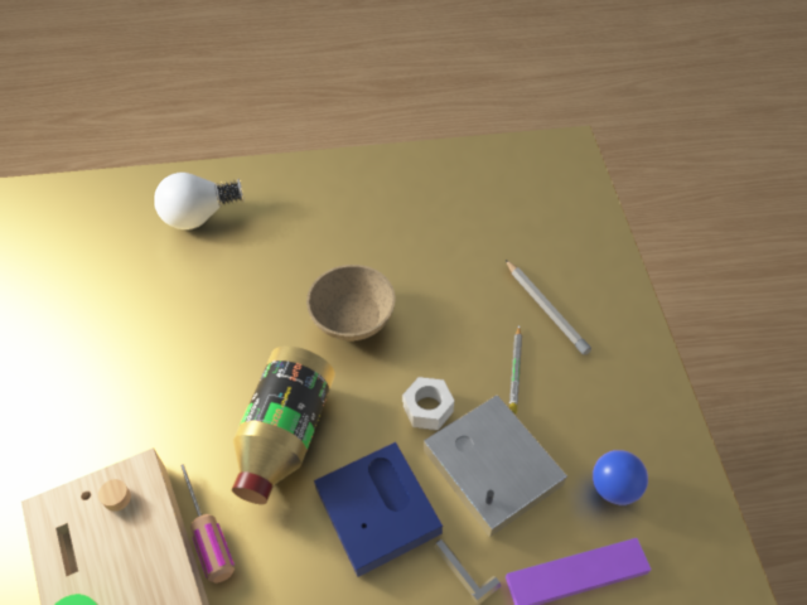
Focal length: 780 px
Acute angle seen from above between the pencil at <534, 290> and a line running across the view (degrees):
59
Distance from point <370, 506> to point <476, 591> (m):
0.10
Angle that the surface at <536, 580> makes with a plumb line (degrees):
90
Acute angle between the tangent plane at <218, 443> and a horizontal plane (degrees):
0
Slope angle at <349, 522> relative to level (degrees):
0
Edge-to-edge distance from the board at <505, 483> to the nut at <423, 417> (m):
0.01
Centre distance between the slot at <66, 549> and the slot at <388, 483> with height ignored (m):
0.25
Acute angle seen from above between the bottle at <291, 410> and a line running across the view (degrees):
74
